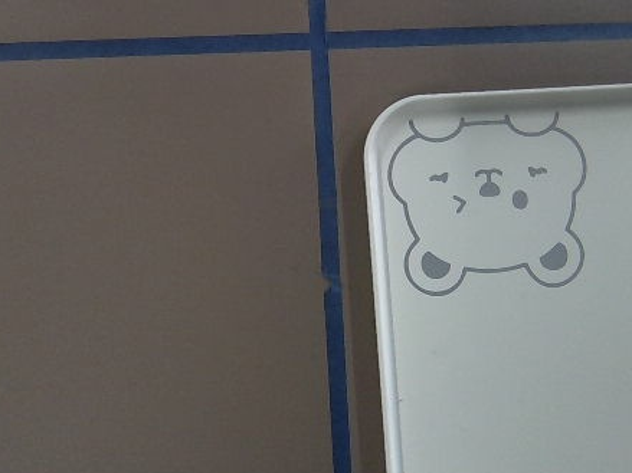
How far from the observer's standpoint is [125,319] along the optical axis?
0.362 m

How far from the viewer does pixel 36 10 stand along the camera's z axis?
1.179 feet

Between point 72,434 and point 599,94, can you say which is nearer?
point 72,434

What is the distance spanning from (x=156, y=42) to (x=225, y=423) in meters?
0.214

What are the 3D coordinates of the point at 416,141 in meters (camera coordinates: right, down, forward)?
(0.056, -0.053, 0.377)

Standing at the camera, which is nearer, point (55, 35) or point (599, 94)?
point (55, 35)

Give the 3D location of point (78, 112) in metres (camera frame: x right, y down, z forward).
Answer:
(-0.130, -0.068, 0.361)

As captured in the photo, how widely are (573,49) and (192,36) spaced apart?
218 millimetres

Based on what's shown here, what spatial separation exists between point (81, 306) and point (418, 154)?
20.4 centimetres

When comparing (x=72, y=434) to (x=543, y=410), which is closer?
(x=72, y=434)

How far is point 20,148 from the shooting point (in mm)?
358

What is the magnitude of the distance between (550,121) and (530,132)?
0.014 meters

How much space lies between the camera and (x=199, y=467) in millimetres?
365

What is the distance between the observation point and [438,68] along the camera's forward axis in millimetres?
381

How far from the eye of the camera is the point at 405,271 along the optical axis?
1.231 feet

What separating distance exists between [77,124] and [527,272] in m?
0.264

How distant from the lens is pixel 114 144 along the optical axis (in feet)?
1.190

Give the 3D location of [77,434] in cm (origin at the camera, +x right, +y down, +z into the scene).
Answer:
(-12.9, 10.7, 35.9)

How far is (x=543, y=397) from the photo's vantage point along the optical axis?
38.2 cm

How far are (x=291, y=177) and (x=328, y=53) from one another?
2.87 inches

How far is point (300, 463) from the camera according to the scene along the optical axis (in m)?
0.370
